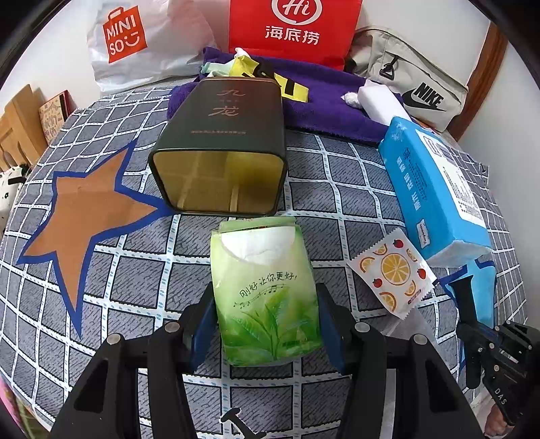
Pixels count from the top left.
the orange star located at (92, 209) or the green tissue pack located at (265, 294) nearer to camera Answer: green tissue pack
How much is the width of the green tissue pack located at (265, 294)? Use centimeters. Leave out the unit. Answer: 5.3
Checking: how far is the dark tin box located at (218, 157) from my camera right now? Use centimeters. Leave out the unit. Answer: 10.2
